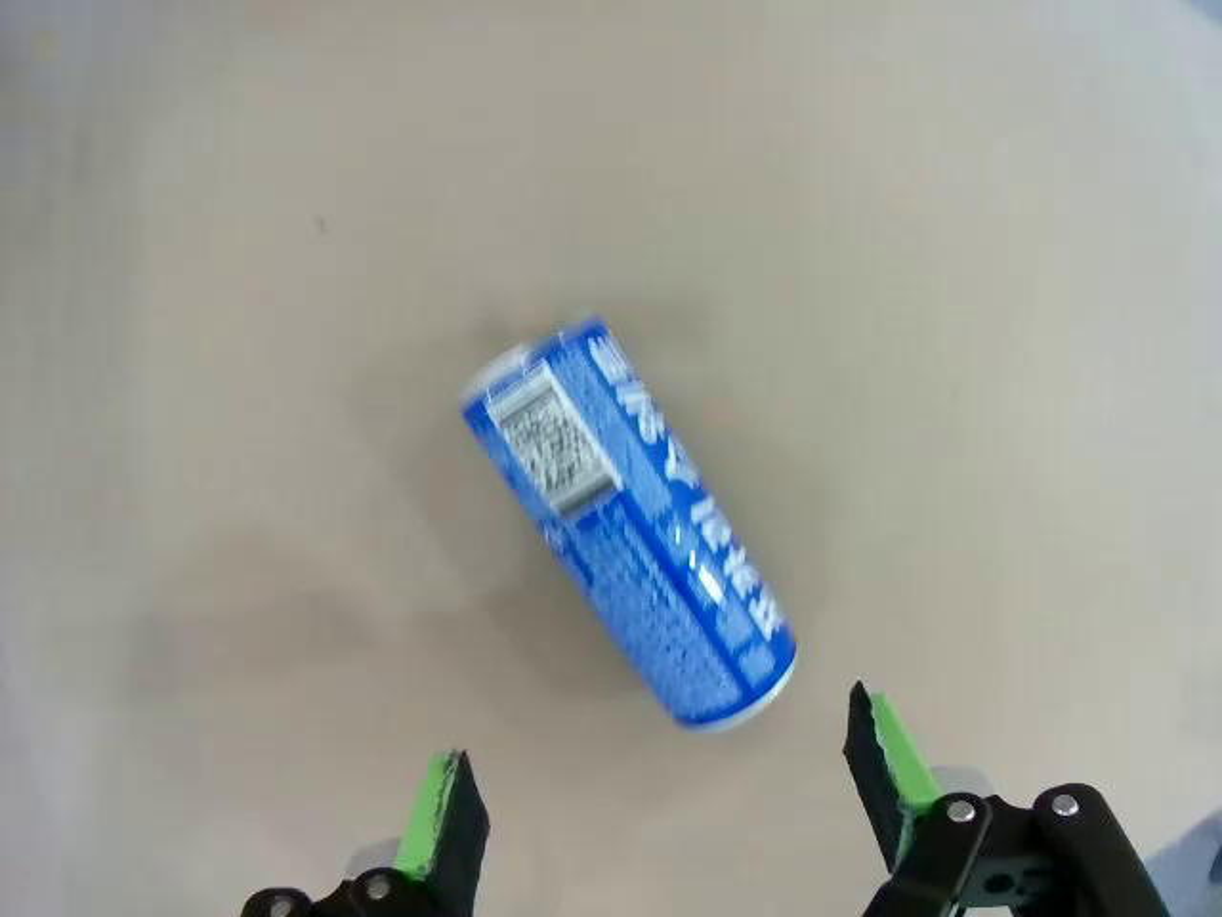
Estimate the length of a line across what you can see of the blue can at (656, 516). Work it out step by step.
True size ≈ 4.9 cm
Endpoints: (569, 571), (704, 487)
Apparent size = sqrt((704 - 569)^2 + (571 - 487)^2) = 159 px
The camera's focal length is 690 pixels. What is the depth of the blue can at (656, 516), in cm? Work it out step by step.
Distance from the camera = focal length * true size / apparent size = 690 * 4.9 / 159 = 21.3 cm
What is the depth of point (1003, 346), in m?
0.287
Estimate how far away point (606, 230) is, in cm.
24.2
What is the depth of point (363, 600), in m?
0.240
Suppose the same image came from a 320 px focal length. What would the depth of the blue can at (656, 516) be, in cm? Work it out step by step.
Distance from the camera = focal length * true size / apparent size = 320 * 4.9 / 159 = 9.9 cm
